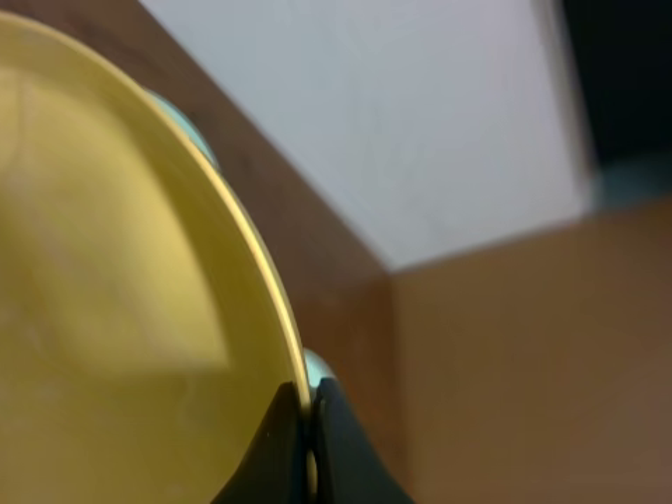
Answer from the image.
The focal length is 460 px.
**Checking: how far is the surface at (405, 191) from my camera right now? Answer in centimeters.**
74.7cm

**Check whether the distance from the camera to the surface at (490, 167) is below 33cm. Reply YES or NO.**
NO

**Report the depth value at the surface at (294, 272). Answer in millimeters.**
602mm

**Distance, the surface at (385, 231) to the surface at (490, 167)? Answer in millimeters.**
211mm

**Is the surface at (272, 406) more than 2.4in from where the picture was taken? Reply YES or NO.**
YES

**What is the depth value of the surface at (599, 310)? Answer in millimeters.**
727mm

